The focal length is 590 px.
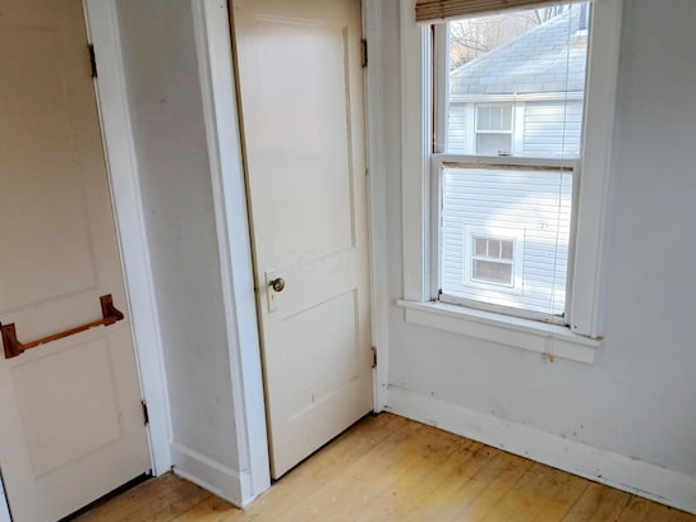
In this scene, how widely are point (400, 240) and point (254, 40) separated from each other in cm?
114

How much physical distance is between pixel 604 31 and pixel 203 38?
4.49 ft

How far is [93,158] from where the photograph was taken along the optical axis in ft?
7.16

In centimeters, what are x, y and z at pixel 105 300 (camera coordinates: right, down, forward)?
(-94, 15, 229)

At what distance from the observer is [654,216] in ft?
6.84

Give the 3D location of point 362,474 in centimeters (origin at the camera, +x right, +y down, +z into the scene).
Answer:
(6, 92, 255)

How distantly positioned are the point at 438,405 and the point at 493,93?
4.82ft

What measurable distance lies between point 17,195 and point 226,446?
1.22 metres

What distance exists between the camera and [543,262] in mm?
2407

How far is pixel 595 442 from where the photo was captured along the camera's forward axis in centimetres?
241

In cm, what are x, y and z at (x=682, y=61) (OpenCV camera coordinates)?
(111, -66, 193)

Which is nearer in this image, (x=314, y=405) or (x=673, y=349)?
(x=673, y=349)

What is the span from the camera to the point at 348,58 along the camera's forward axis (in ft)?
8.18

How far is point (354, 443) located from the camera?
277cm

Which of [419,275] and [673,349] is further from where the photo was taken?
[419,275]

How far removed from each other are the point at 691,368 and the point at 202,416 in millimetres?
1899

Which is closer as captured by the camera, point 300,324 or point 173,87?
point 173,87

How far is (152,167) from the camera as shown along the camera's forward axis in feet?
7.44

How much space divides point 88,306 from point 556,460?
2021 mm

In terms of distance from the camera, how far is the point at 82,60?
83.0 inches

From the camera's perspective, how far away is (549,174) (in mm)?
2303
